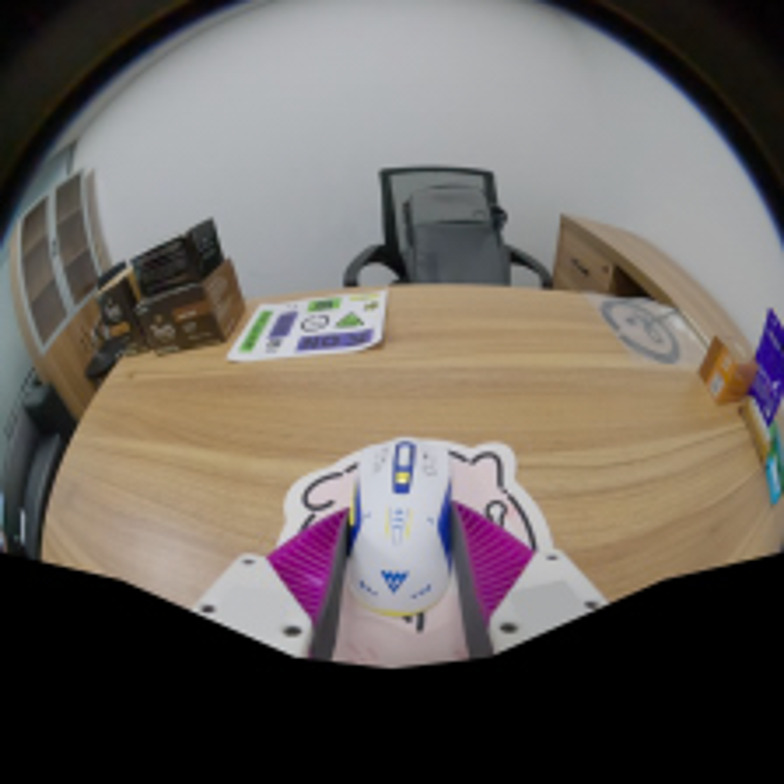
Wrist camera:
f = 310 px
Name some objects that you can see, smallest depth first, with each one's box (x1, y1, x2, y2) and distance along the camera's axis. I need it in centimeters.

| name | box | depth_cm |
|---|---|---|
| sticker sheet | [276, 441, 553, 668] | 21.6 |
| brown cardboard box | [136, 259, 245, 354] | 34.8 |
| sticker sheet | [228, 290, 388, 360] | 38.5 |
| black office chair | [343, 168, 553, 287] | 92.6 |

